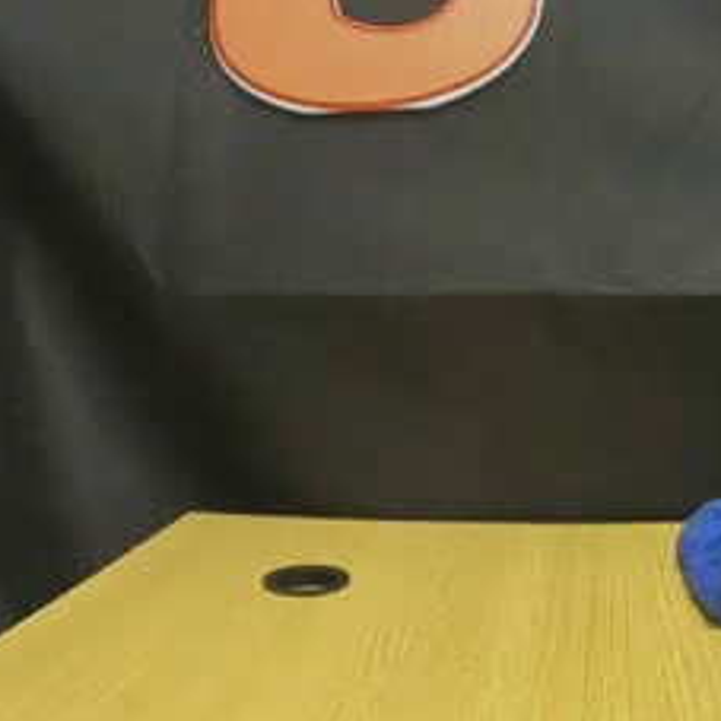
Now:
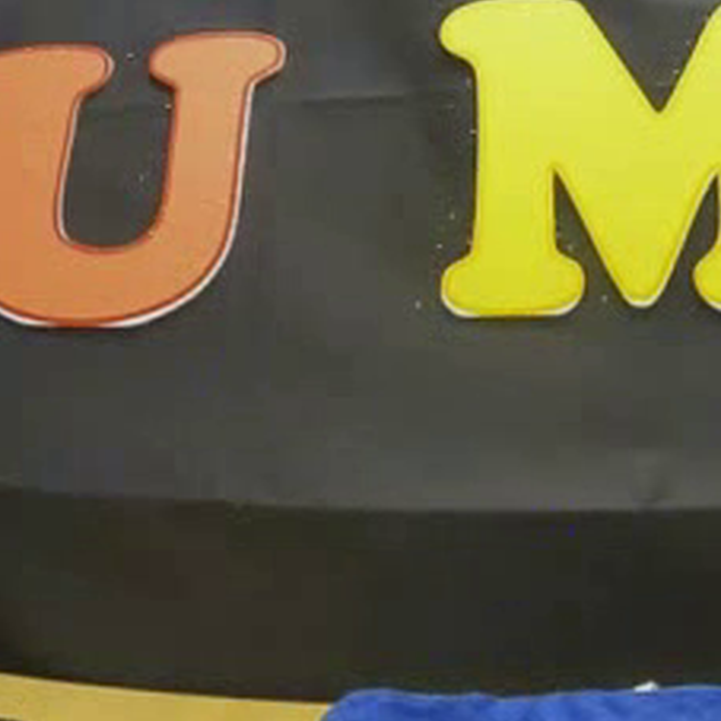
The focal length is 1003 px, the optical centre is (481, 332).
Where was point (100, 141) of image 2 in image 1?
out of view
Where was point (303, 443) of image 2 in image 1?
[642, 229]
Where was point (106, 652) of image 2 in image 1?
[404, 479]
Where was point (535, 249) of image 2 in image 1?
out of view
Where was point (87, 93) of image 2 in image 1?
out of view
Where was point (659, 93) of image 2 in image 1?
out of view
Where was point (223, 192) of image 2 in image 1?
out of view
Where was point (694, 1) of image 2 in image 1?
out of view
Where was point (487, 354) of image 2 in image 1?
out of view
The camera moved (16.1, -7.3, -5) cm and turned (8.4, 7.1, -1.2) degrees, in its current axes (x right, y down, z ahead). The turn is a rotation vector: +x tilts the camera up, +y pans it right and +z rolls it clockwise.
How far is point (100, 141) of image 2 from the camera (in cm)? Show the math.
In image 1: out of view, so can't triangulate
Depth by eye: about 81.3 cm
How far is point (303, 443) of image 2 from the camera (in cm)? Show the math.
In image 1: (642, 229)
Lens distortion: too large to triangulate
Depth by eye: about 74.8 cm
